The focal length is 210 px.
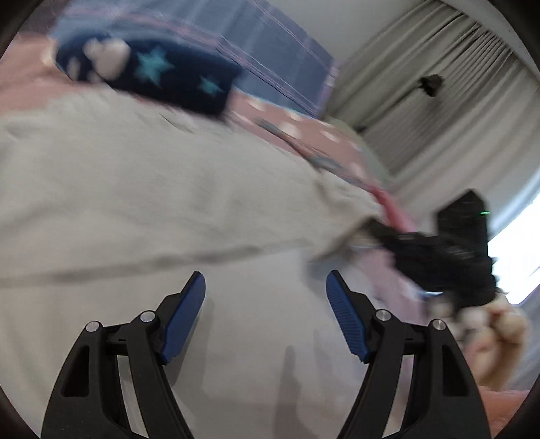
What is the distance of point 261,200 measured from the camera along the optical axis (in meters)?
0.238

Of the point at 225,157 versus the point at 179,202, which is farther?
the point at 225,157

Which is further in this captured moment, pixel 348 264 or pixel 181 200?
pixel 348 264

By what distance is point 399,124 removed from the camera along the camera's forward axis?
1039 mm

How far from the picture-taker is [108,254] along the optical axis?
10.2 cm

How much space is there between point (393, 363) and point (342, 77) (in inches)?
69.87

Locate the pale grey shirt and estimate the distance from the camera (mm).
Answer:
(140, 189), 144 mm

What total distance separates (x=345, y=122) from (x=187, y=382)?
62.02 inches

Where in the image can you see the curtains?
[439,87]

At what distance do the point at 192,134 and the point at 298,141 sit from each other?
29.2 centimetres

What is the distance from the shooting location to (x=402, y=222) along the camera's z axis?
53.2cm

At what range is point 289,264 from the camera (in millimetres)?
206

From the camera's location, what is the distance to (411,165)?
1054 mm

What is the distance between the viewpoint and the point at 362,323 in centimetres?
6.8

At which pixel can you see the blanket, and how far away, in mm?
(150, 70), 197 mm

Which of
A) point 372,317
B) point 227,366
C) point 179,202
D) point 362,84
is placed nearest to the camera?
point 372,317

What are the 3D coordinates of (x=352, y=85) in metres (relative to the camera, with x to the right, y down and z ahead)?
(0.622, -1.009, 1.247)

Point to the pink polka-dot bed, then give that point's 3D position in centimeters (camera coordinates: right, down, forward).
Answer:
[323,134], at (21.8, -34.5, 78.6)

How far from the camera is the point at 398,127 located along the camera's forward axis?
3.434ft

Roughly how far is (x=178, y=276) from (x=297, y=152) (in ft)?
1.270

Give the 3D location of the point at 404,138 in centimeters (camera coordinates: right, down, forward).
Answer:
(83.4, -50.2, 103.1)
